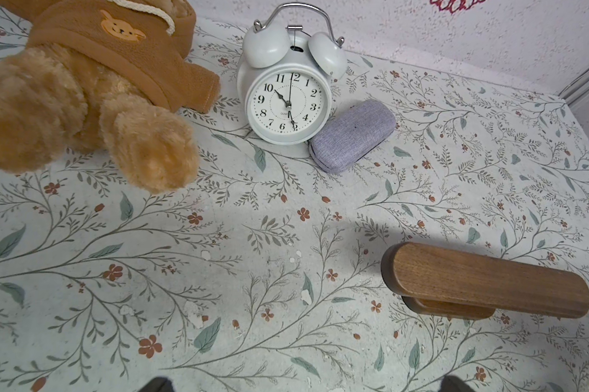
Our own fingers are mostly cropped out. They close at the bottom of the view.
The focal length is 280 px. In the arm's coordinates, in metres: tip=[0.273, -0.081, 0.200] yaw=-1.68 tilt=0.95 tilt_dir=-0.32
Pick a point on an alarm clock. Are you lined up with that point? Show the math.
Alarm clock: pixel (291, 62)
Spot straight below the gripper: (254, 384)
Error right in the image: about 0.002 m
Error up in the image: about 0.268 m
Image right, in the arm's axes = (cos(yaw), sin(yaw)) = (cos(-1.68), sin(-1.68)) = (-0.109, -0.994)
Image up, in the arm's axes = (-sin(yaw), cos(yaw)) = (0.994, -0.109)
Move = error right * image right + error up * image up = 0.002 * (-0.109, -0.994) + 0.268 * (0.994, -0.109) = (0.266, -0.031) m
Target = tip + move = (0.273, -0.081) + (0.266, -0.031) = (0.539, -0.112) m
Distance to move = sqrt(0.266^2 + (-0.031)^2) = 0.268 m
Lined up (within 0.02 m)? 0.268 >= 0.02, so no
